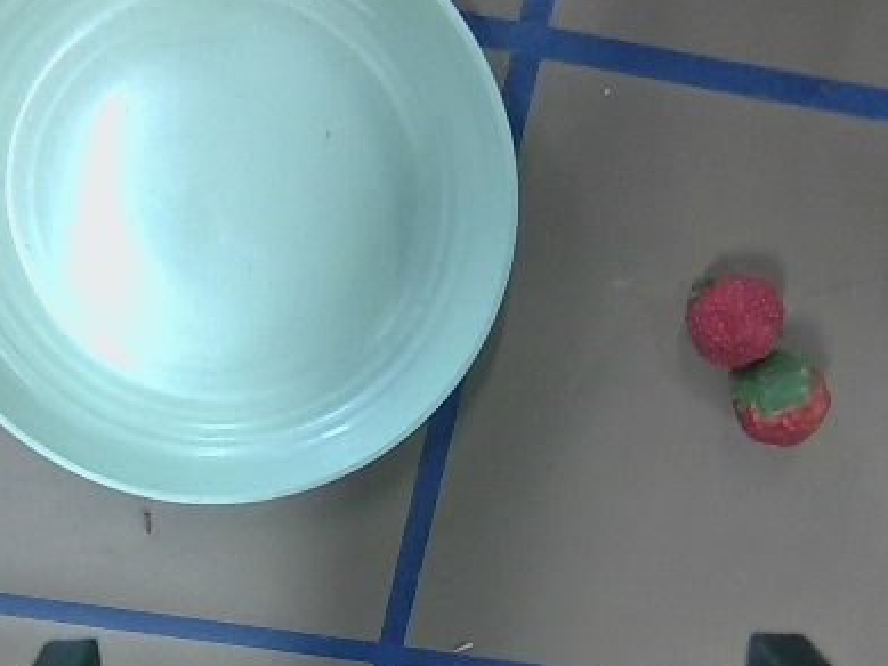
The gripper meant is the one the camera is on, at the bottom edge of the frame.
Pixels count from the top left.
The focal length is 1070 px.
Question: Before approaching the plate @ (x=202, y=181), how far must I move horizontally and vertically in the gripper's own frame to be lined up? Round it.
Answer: Go 6 cm to the left and 7 cm up.

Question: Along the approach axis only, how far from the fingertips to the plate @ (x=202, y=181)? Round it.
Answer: 21 cm ahead.

